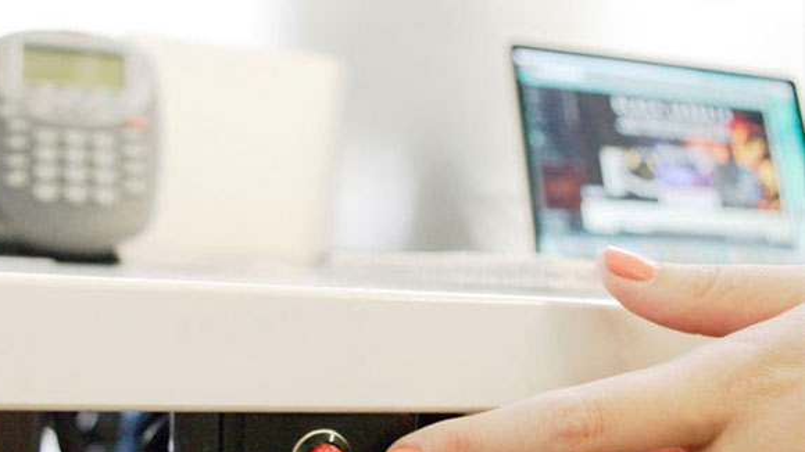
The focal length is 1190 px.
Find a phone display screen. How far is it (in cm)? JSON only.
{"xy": [72, 67], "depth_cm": 82.2}
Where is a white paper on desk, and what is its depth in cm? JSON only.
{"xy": [242, 153], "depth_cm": 100.8}
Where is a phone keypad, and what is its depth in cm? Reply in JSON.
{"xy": [75, 161], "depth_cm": 78.6}
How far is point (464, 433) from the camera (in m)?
0.504
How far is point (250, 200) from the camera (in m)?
1.006
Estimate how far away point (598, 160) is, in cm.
98.2
